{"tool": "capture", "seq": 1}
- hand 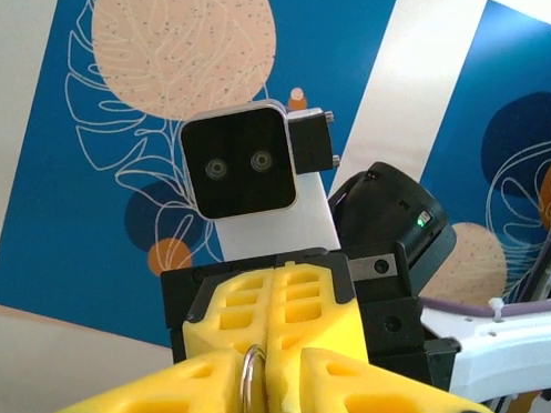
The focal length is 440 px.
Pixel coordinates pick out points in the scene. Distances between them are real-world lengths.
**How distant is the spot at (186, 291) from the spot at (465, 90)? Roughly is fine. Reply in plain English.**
The distance separating the spot at (465, 90) and the spot at (186, 291) is roughly 58cm.

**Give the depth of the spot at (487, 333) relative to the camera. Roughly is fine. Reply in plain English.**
The picture puts the spot at (487, 333) at a depth of 30cm.

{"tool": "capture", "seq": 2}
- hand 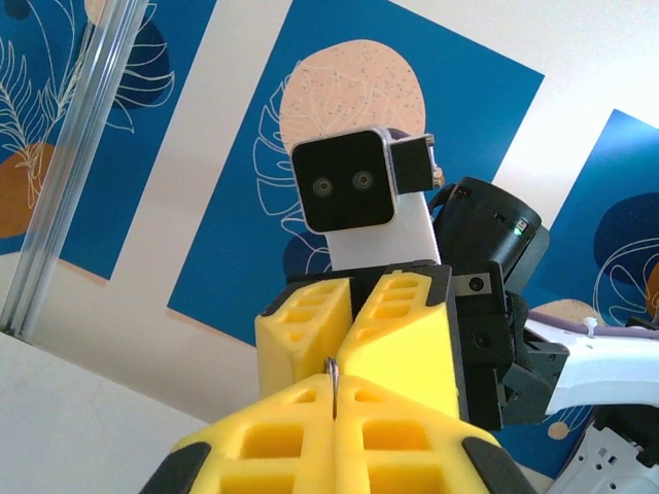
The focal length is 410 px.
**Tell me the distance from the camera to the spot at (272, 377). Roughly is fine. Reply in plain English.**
The estimated depth of the spot at (272, 377) from the camera is 11cm.

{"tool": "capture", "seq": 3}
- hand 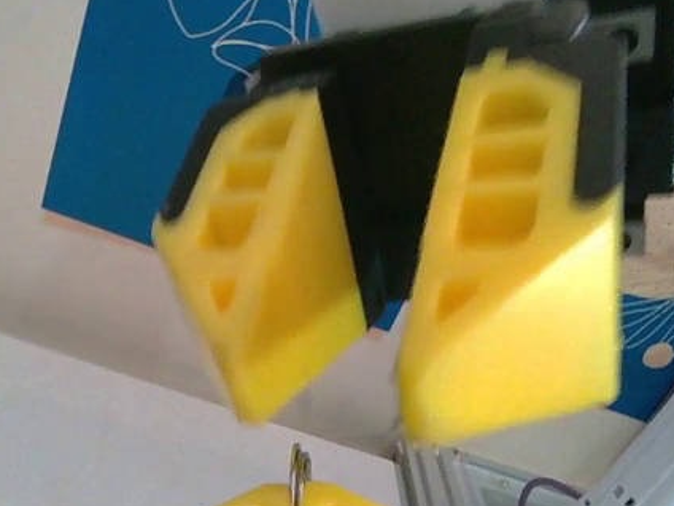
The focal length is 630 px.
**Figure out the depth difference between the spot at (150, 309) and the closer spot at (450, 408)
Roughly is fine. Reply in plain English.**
How much farther the spot at (150, 309) is than the spot at (450, 408) from the camera: 64cm.

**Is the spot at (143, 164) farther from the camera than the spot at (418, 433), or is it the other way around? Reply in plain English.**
In this photo, of the spot at (143, 164) and the spot at (418, 433), the more distant one is the spot at (143, 164).

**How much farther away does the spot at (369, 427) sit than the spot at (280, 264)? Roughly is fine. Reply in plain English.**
The range offset of the spot at (369, 427) beyond the spot at (280, 264) is 68cm.

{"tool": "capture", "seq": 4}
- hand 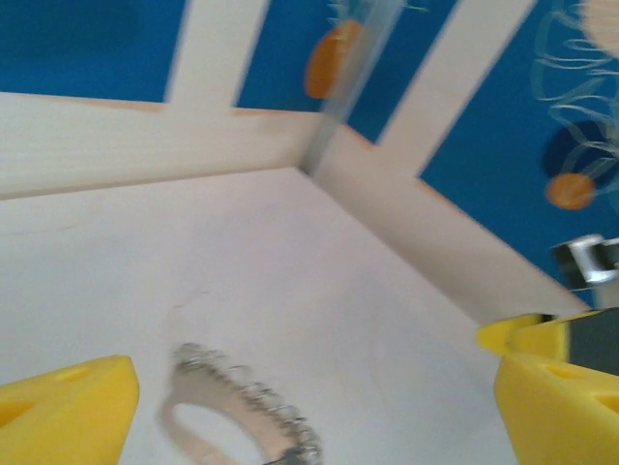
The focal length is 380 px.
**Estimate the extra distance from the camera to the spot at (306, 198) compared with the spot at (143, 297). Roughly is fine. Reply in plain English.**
Relative to the camera, the spot at (306, 198) is deeper than the spot at (143, 297) by 35cm.

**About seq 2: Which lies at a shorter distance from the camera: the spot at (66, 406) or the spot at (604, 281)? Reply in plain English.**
In the comparison between the spot at (66, 406) and the spot at (604, 281), the closer to the camera is the spot at (66, 406).

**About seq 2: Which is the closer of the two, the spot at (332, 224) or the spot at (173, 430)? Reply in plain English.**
From the camera's viewpoint, the closer of the spot at (332, 224) and the spot at (173, 430) is the spot at (332, 224).

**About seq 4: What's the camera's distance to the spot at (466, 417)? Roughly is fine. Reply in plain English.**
From the lens, the spot at (466, 417) is about 49cm away.

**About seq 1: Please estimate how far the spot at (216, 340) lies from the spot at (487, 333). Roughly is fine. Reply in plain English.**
The estimated distance from the spot at (487, 333) to the spot at (216, 340) is 25cm.

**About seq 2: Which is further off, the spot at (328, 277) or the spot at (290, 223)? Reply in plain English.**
Between the spot at (328, 277) and the spot at (290, 223), the more distant from the lens is the spot at (290, 223).

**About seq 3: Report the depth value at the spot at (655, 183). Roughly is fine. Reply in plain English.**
In camera coordinates, the spot at (655, 183) has a depth of 14cm.

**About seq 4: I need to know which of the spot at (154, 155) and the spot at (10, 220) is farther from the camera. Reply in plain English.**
Between the spot at (154, 155) and the spot at (10, 220), the more distant from the lens is the spot at (154, 155).

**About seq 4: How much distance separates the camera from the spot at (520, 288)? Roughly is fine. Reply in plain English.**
From where the picture was taken, the spot at (520, 288) is about 69cm away.

